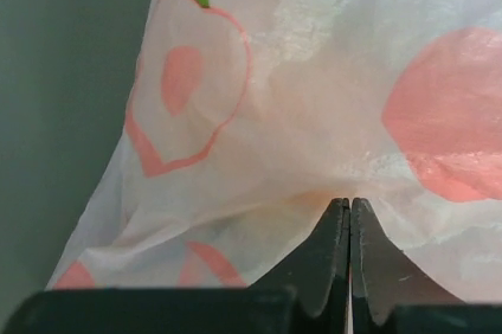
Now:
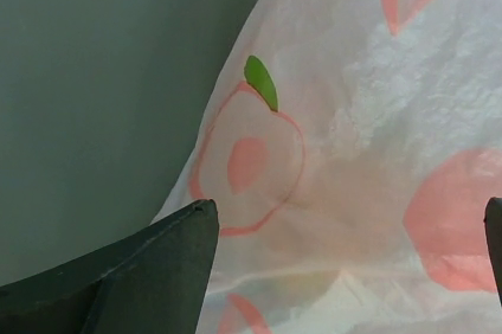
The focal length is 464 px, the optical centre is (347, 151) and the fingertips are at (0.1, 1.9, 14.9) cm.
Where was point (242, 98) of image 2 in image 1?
[167, 3]
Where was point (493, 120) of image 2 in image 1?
out of view
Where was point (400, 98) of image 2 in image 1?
out of view
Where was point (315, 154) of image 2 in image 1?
[263, 54]
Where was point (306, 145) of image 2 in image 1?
[249, 43]
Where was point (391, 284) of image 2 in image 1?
[379, 204]
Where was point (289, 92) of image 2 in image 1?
out of view
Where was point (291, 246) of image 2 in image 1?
[250, 170]
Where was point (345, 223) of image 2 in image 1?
[311, 133]
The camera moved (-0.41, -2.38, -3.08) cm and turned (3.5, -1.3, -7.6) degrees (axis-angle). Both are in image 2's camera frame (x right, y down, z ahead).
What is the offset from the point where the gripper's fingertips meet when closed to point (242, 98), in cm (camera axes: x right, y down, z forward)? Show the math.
Match in image 1: (167, 3)
Lens distortion: small
With the camera's turn undone = (167, 3) rotated by (-3.5, 1.3, 7.6) degrees = (201, 14)
Shift in y = 14 − 98 = -84 px
Pixels from centre = 14 − 151 = -137 px
Depth = (focal length × move down − pixels from centre × move ahead) ÷ shift = (464 × (-2.38) − (-137) × (-3.08)) ÷ (-84) = (-1104.32 − 421.96) ÷ (-84) = -1526.28 ÷ (-84) = 18.2 cm
Right of the camera = (x − centre x) × depth ÷ focal length = (242 − 347) × 18.2 ÷ 464 = -4.1 cm
Down from the camera = (y − centre y) × depth ÷ focal length = (98 − 151) × 18.2 ÷ 464 = -2.1 cm
From the fingertips = (right, down, depth) − fingertips = (-4.1, -2.1, 18.2) − (0.1, 1.9, 14.9) = (-4.2, -4.0, 3.3) cm
Would closing now pinch that exact spot? no
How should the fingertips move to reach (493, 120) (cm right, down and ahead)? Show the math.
Match in image 1: out of view, so can't triangulate
Depth ≈ 19.0 cm
Right of the camera = (x − centre x) × depth ÷ focal length = (493 − 347) × 19.0 ÷ 464 = 6.0 cm
Down from the camera = (y − centre y) × depth ÷ focal length = (120 − 151) × 19.0 ÷ 464 = -1.3 cm
From the fingertips = (right, down, depth) − fingertips = (6.0, -1.3, 19.0) − (0.1, 1.9, 14.9) = (5.9, -3.2, 4.1) cm
Would closing now pinch that exact spot? no
